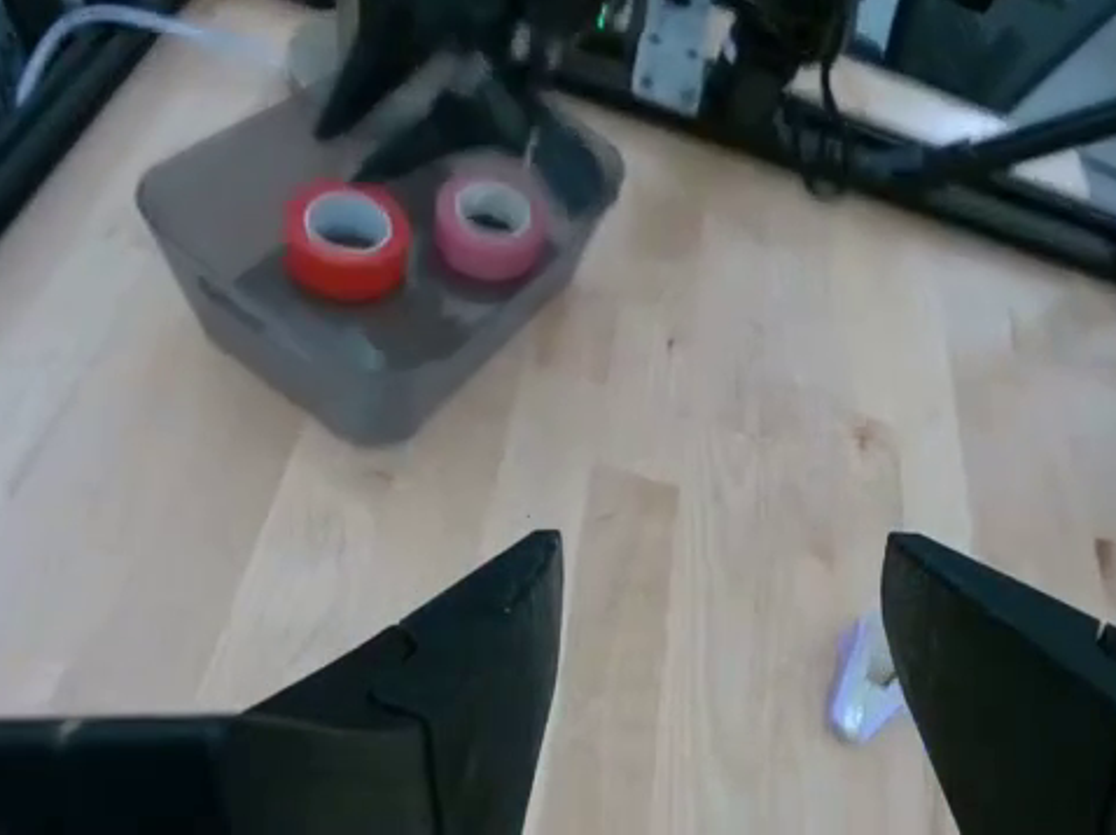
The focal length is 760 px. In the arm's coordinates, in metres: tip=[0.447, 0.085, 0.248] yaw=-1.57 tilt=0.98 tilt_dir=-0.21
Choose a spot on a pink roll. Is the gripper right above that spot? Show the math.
Pink roll: at (484, 227)
Spot straight below the gripper: (492, 798)
Error right in the picture: about -0.043 m
Error up in the picture: about 0.284 m
Picture right, in the arm's axes = (cos(yaw), sin(yaw)) = (cos(-1.57), sin(-1.57)) = (0.001, -1.000)
Picture up, in the arm's axes = (-sin(yaw), cos(yaw)) = (1.000, 0.001)
Move = error right * picture right + error up * picture up = -0.043 * (0.001, -1.000) + 0.284 * (1.000, 0.001) = (0.284, 0.043) m
Target = tip + move = (0.447, 0.085) + (0.284, 0.043) = (0.731, 0.128) m
Distance to move = sqrt(0.284^2 + 0.043^2) = 0.287 m
Lined up (within 0.02 m)? 0.287 >= 0.02, so no
